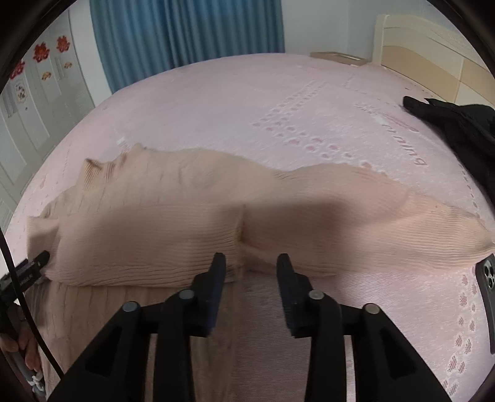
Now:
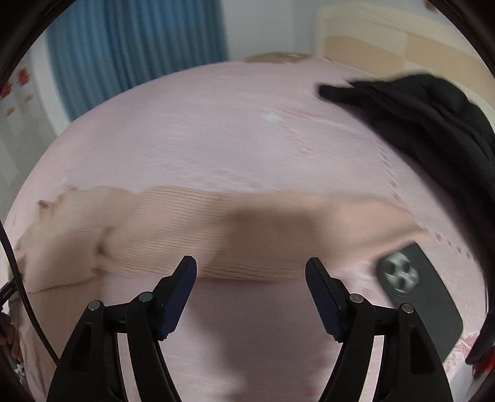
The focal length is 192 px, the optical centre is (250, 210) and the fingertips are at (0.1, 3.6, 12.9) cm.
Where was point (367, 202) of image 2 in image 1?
[468, 217]
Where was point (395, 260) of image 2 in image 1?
[487, 265]
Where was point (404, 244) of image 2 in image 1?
[488, 254]
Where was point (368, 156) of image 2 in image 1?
[458, 177]
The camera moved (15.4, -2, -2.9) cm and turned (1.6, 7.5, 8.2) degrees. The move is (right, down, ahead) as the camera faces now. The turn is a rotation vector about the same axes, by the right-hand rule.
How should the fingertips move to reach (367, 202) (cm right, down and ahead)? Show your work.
Match in image 1: (468, 217)
Lens distortion: too large to triangulate
Estimated depth ≈ 20.5 cm
Right of the camera ≈ 14.4 cm
Down from the camera ≈ -1.0 cm
From the fingertips = (right, down, depth) - fingertips = (14.4, -1.0, 20.5) - (0.1, 3.6, 12.9) = (14.3, -4.6, 7.6) cm
Would closing now pinch that exact spot? no
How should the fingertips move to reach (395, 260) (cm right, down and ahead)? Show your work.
Match in image 1: (487, 265)
Lens distortion: too large to triangulate
Estimated depth ≈ 14.5 cm
Right of the camera ≈ 14.3 cm
Down from the camera ≈ 4.9 cm
From the fingertips = (right, down, depth) - fingertips = (14.3, 4.9, 14.5) - (0.1, 3.6, 12.9) = (14.2, 1.3, 1.6) cm
Would closing now pinch that exact spot? no
